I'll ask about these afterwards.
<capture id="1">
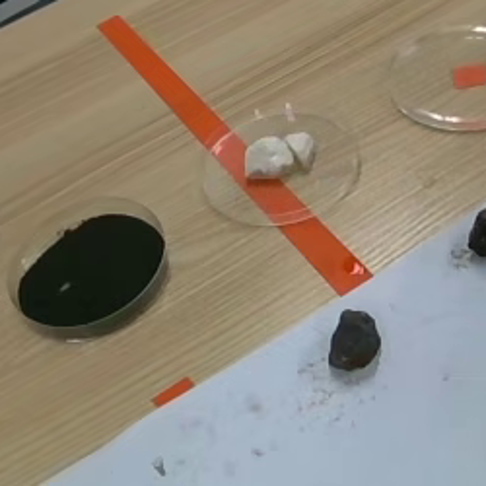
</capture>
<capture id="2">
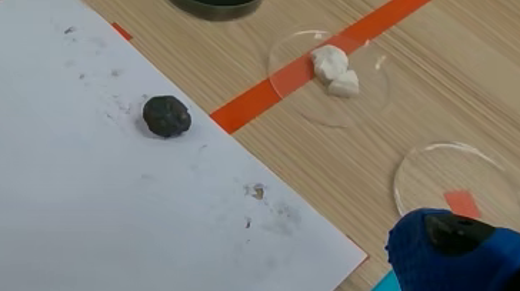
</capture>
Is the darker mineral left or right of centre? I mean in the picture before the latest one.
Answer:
Right.
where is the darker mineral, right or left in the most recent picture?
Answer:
Left.
